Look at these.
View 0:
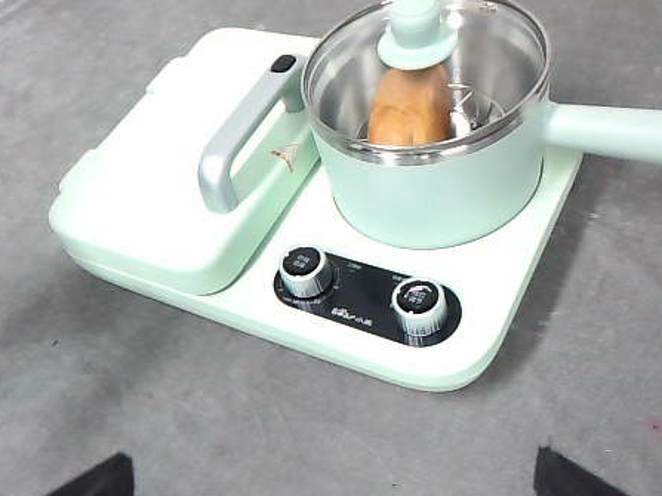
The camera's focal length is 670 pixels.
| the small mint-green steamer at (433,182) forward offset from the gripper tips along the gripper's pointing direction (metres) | 0.301 |
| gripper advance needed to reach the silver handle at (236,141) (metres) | 0.365 |
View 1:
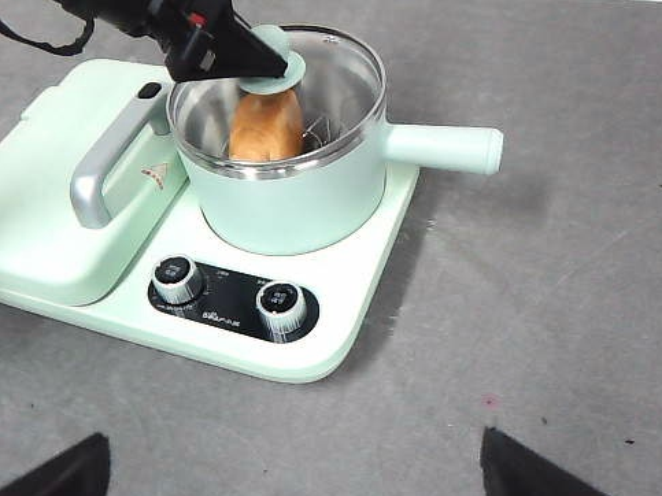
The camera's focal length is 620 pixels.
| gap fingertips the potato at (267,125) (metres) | 0.344 |
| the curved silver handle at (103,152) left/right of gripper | left |
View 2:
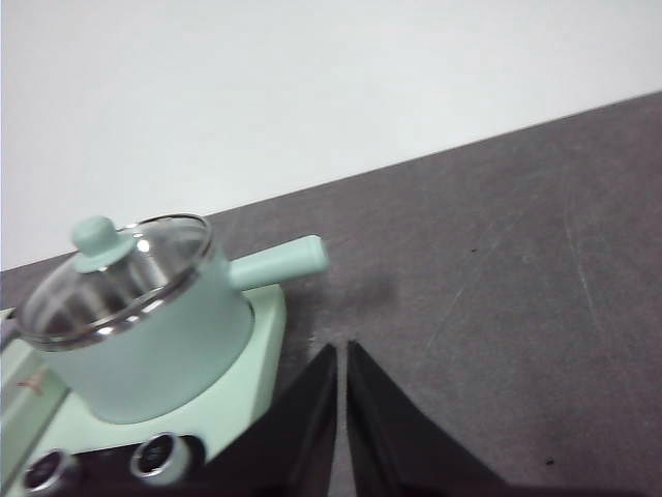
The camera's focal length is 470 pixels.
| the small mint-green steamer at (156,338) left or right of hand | left |
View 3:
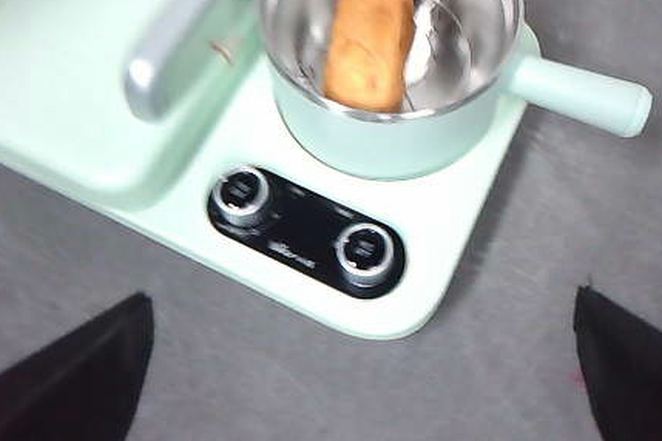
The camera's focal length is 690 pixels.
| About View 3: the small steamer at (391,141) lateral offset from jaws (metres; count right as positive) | 0.015 |
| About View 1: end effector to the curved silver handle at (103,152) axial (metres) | 0.366 |
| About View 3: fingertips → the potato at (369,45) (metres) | 0.285 |
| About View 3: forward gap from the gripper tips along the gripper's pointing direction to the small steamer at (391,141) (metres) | 0.268 |
